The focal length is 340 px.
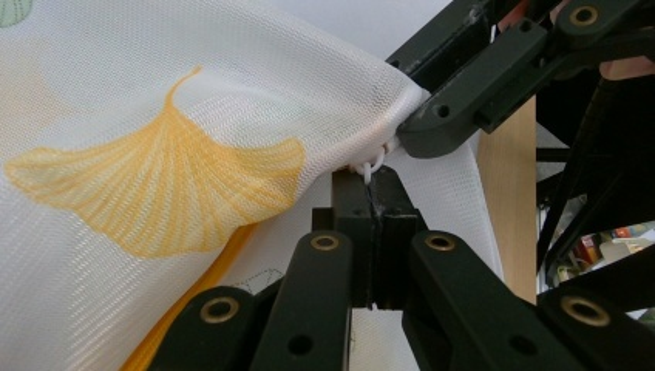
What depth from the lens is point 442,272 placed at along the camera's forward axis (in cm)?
6.6

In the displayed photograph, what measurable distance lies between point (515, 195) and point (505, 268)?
6.1cm

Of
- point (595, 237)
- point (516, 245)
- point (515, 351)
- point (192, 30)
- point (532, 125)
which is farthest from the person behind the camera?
point (595, 237)

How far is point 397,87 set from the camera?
12.6 cm

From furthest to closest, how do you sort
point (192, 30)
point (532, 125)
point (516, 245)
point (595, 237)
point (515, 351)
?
point (595, 237), point (532, 125), point (516, 245), point (192, 30), point (515, 351)

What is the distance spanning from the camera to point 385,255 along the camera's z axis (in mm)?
85

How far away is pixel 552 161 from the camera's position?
1163 millimetres

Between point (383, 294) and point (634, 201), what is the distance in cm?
138.9

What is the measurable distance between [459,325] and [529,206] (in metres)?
0.23

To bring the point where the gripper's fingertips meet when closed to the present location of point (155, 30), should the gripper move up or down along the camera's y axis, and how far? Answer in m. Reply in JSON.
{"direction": "up", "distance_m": 0.066}

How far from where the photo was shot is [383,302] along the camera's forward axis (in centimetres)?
8.9

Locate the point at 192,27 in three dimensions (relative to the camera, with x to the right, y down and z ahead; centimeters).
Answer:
(-5.3, -6.2, 13.1)

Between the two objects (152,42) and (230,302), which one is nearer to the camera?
(230,302)

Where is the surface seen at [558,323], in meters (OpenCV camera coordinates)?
(0.038, 0.023, 0.055)

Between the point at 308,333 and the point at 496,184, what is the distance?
225mm

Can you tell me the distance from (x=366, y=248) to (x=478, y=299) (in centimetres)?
3.0

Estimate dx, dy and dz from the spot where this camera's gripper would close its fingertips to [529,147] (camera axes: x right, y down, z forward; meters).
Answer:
(0.157, -0.033, 0.164)

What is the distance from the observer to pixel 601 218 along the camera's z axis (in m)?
1.16

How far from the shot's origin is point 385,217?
0.08 meters

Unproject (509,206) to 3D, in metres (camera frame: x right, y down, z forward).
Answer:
(0.128, 0.015, 0.237)

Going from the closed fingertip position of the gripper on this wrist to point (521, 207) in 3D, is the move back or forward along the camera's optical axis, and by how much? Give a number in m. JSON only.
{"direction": "forward", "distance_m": 0.131}

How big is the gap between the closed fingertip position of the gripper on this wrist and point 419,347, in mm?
52

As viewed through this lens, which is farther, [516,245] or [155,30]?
[516,245]

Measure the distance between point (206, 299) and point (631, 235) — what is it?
149.8 centimetres

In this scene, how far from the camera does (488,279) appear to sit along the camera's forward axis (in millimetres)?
64

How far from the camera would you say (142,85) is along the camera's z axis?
13.1 centimetres

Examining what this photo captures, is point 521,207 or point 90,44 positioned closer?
point 90,44
